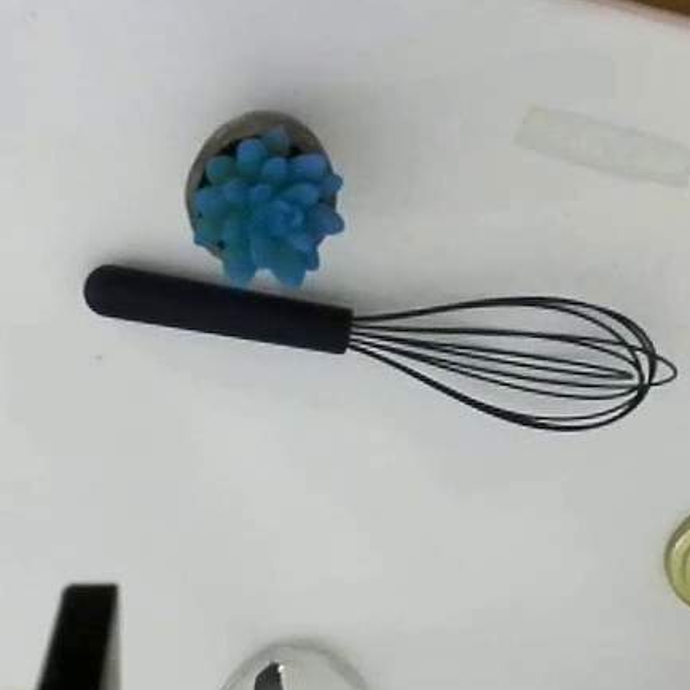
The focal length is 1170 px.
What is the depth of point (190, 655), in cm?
66.4
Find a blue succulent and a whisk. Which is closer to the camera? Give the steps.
Blue succulent: pixel (268, 188), depth ≈ 45.7 cm
Whisk: pixel (544, 360), depth ≈ 56.5 cm
Compare the depths: 45.7 < 56.5
Closer to the camera: blue succulent
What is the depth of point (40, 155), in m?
0.53
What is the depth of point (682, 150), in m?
0.51
